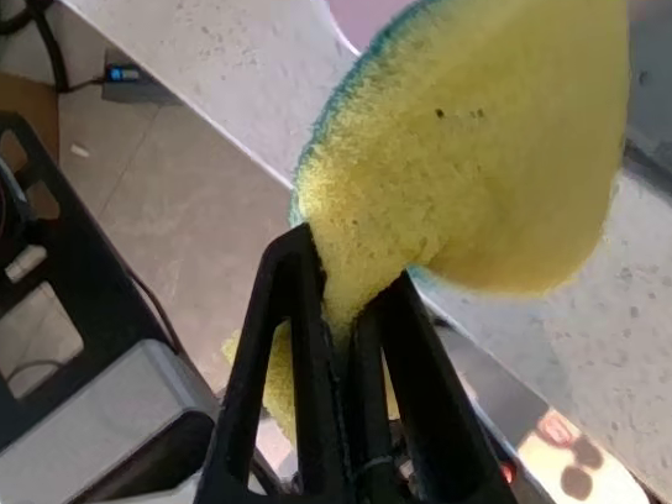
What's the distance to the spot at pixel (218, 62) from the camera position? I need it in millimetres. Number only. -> 449
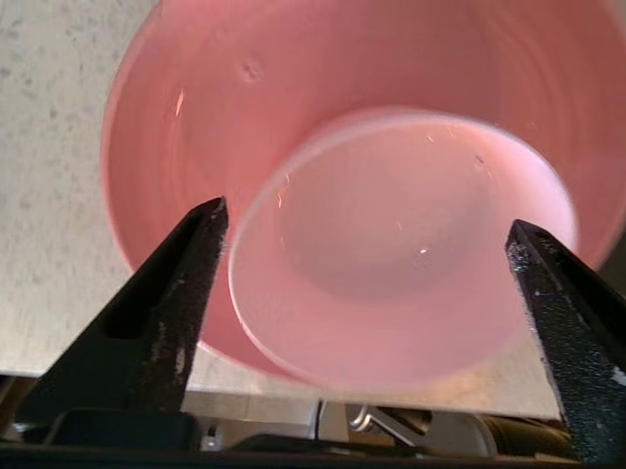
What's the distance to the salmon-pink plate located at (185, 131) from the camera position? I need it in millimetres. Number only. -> 166
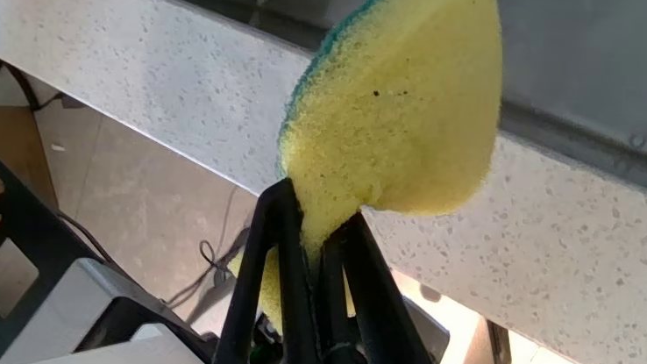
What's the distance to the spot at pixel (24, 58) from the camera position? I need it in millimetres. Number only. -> 466
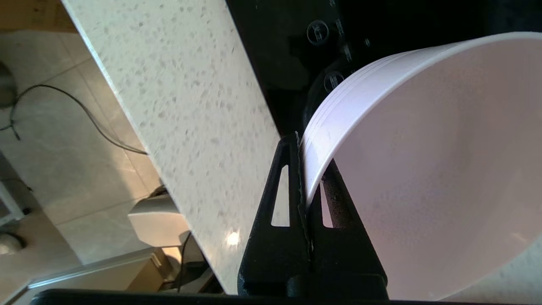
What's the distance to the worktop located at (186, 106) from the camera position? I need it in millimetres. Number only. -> 197
